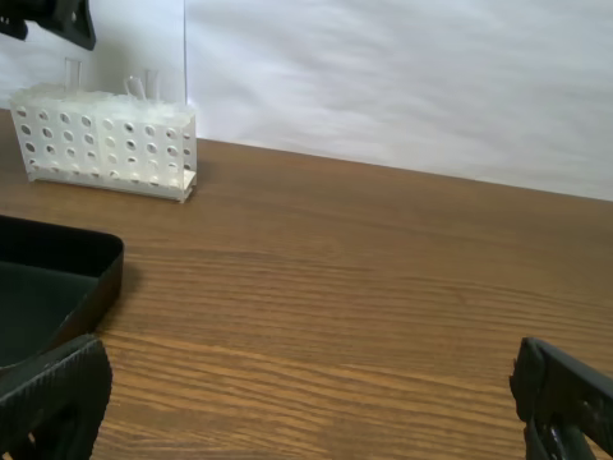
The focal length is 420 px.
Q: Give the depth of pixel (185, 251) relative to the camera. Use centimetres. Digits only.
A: 39.8
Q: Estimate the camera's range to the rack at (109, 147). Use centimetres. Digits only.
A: 44.8
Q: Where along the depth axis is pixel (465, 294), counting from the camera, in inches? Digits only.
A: 15.7
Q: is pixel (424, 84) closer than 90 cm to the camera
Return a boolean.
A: True
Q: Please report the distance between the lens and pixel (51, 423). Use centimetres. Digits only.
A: 8.0
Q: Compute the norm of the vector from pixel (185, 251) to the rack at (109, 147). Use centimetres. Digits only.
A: 15.3
